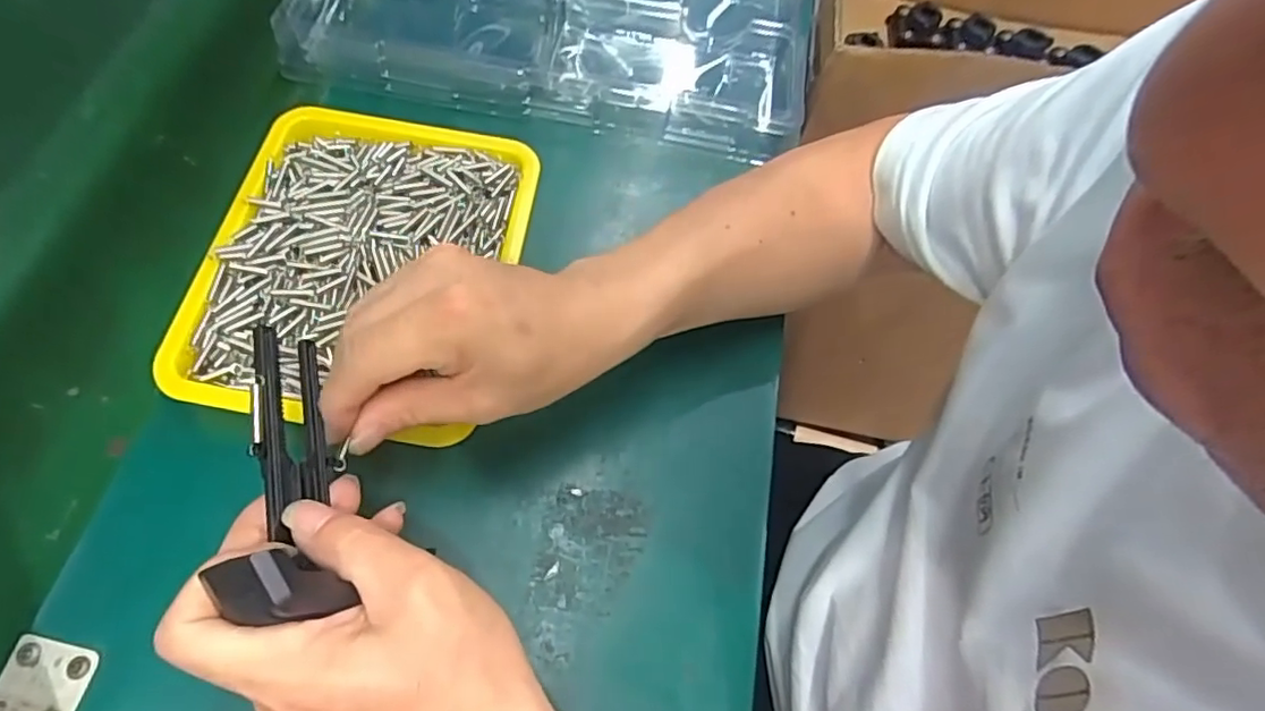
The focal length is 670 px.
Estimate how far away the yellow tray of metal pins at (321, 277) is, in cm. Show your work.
Edges: (153, 371), (537, 155)
Actual size ≈ 26.4 cm
Size in pixels = √((537 − 153)² + (371 − 155)²) = 441 px
Depth = focal length × actual size / size in pixels = 670 × 26.4 / 441 = 40.1 cm
